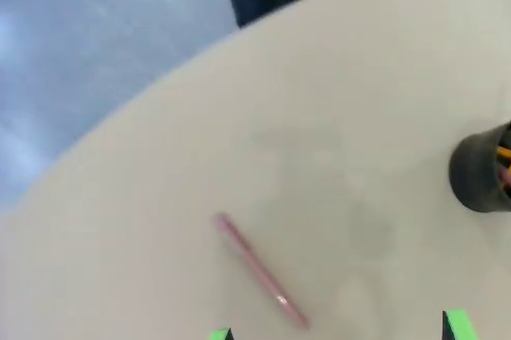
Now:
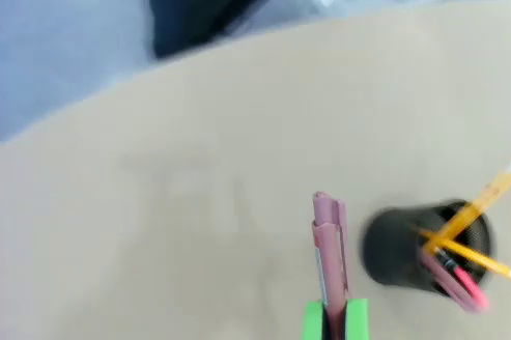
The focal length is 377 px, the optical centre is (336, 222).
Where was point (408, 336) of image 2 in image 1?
[503, 263]
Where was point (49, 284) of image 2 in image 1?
[160, 234]
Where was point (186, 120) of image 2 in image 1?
[269, 76]
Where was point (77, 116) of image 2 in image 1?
[170, 88]
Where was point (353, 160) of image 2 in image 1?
[432, 93]
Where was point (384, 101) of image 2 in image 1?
[454, 35]
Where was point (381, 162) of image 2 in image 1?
[460, 92]
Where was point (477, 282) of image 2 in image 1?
out of view
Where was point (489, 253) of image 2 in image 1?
out of view
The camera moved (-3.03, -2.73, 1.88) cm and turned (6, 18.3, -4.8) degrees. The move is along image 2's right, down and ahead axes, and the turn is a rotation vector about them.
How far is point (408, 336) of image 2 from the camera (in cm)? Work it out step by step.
Match in image 1: (503, 263)
Lens distortion: too large to triangulate
Depth by eye ≈ 39.4 cm
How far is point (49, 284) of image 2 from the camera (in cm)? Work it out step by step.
Match in image 1: (160, 234)
Lens distortion: too large to triangulate
Depth by eye ≈ 25.3 cm
